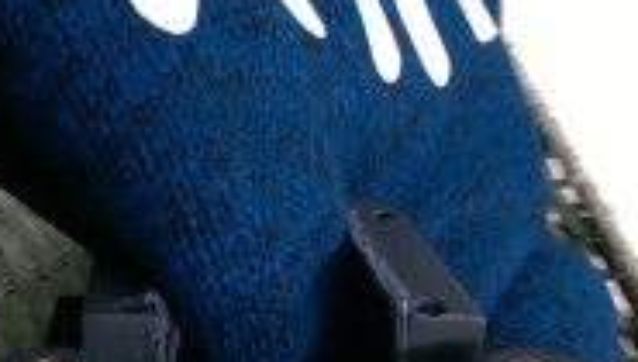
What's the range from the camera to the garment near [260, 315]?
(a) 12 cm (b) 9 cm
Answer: (b) 9 cm
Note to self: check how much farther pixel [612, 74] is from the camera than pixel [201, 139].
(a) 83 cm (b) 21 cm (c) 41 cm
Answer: (c) 41 cm
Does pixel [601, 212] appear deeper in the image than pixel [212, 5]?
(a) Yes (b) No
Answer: (a) Yes
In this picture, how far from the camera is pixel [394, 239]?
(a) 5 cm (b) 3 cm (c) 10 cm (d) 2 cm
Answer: (c) 10 cm
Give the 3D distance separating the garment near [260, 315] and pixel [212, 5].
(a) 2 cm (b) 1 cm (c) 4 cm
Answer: (c) 4 cm
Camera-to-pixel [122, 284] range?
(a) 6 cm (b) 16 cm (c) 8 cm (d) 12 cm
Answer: (c) 8 cm
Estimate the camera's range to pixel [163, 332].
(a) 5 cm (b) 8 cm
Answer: (b) 8 cm
